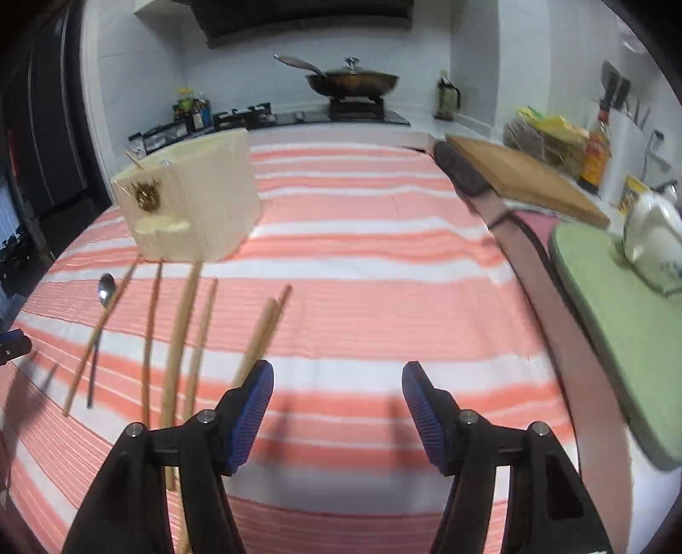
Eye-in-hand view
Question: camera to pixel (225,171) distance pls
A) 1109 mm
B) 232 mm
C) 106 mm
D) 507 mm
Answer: B

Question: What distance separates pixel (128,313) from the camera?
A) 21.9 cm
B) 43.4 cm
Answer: A

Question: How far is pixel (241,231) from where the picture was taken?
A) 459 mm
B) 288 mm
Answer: B

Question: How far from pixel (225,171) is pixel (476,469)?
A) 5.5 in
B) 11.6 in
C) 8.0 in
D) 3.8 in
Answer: B

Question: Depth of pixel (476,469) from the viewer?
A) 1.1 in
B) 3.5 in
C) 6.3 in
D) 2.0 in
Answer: D

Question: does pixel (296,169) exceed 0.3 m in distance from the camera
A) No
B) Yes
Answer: B

